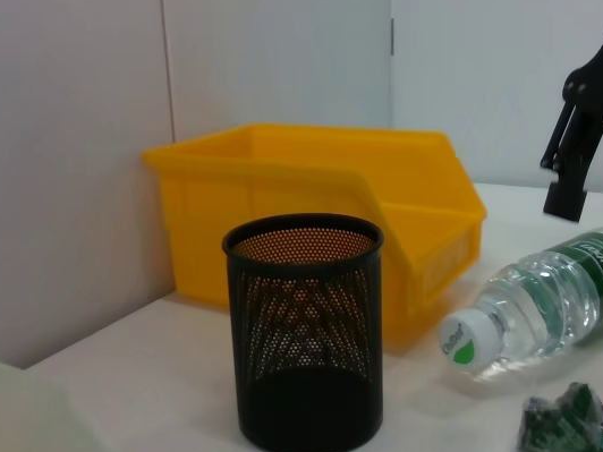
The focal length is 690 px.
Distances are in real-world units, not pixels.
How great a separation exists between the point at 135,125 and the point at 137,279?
0.119 m

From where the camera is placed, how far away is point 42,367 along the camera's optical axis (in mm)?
452

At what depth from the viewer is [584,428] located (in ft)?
1.076

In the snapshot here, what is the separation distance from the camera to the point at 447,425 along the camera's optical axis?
0.367m

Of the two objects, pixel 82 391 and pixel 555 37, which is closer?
pixel 82 391

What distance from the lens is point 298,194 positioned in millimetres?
445

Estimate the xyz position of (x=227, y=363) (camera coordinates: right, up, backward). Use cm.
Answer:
(-4.8, -8.8, -44.5)

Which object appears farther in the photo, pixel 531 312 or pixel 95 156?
pixel 95 156

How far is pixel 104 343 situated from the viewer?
481 mm

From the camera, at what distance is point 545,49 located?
0.780 m

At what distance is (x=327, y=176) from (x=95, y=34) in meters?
0.194

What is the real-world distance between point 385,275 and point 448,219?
0.124 metres

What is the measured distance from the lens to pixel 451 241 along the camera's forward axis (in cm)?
46.7

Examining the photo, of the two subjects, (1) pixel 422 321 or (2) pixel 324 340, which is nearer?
(2) pixel 324 340

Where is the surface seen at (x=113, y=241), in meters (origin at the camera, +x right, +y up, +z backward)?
(-0.139, -0.012, -0.512)

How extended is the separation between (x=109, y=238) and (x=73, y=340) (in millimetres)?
76

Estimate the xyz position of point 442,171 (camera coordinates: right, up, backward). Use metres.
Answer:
(0.107, 0.041, -0.525)

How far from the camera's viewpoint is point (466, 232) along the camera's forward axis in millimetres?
493

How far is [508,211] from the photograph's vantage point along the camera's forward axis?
72.8 cm

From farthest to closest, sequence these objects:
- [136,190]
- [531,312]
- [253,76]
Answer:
[253,76], [136,190], [531,312]

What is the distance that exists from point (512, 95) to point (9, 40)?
0.578 metres

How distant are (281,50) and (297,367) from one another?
0.403 m

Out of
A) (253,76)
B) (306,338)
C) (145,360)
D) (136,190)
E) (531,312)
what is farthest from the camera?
(253,76)
